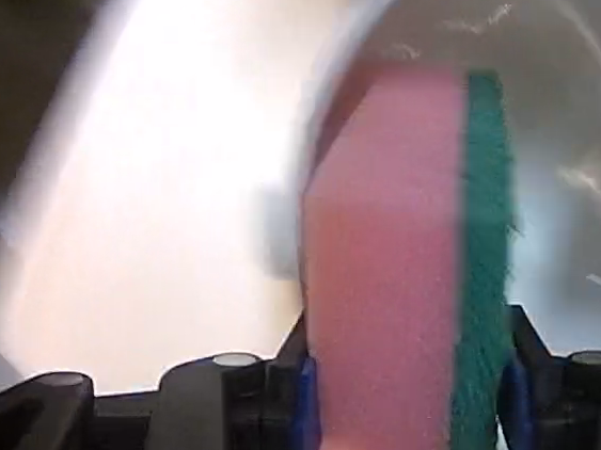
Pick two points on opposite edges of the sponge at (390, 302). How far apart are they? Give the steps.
Physical span ≈ 2.8 cm
Opposite edges: (305, 302), (505, 302)
Span in pixels = 505 - 305 = 200 px
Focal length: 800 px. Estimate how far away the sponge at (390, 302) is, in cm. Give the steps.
Depth = focal length × physical span / span in pixels = 800 × 2.8 / 200 = 11.2 cm
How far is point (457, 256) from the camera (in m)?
0.109
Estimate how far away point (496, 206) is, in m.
0.112
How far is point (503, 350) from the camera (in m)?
0.112
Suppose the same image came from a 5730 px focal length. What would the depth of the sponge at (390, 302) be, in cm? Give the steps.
Depth = focal length × physical span / span in pixels = 5730 × 2.8 / 200 = 80.2 cm
